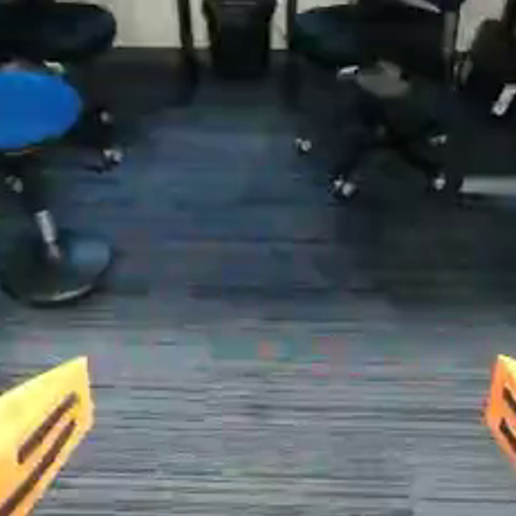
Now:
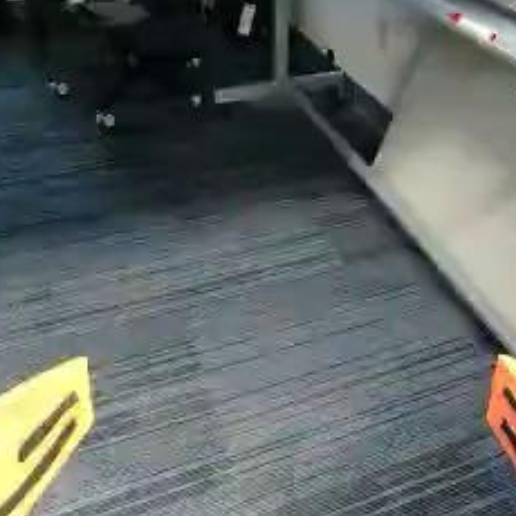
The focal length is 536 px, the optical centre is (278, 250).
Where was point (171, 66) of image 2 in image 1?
[417, 141]
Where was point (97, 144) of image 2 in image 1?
[331, 212]
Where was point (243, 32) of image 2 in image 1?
[496, 112]
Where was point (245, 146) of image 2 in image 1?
[488, 249]
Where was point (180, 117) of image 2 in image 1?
[421, 200]
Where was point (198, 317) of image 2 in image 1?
[416, 451]
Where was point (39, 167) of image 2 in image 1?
[274, 226]
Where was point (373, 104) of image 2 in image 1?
out of view
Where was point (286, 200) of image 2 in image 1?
out of view
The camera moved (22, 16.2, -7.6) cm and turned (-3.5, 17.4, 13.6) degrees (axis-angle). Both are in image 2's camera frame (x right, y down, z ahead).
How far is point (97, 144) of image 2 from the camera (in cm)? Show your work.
Match in image 1: (331, 212)
Lens distortion: small
With the camera's turn undone = (331, 212) rotated by (3.5, -17.4, -13.6) degrees = (153, 186)
Parallax in x = 153 − 97 = 56 px
Pixels from centre = 153 − 278 = -125 px
Depth = (focal length × move right − pixels from centre × move ahead) / parallax = (536 × 22 − (-125) × (-7.6)) / 56 = (11792 − 950) / 56 = 10842 / 56 = 193.6 cm
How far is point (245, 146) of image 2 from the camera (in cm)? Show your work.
Match in image 1: (488, 249)
Lens distortion: small
With the camera's turn undone = (488, 249) rotated by (3.5, -17.4, -13.6) degrees = (308, 190)
Parallax in x = 308 − 245 = 63 px
Pixels from centre = 308 − 278 = 30 px
Depth = (focal length × move right − pixels from centre × move ahead) / parallax = (536 × 22 − 30 × (-7.6)) / 63 = (11792 − (-228)) / 63 = 12020 / 63 = 190.8 cm
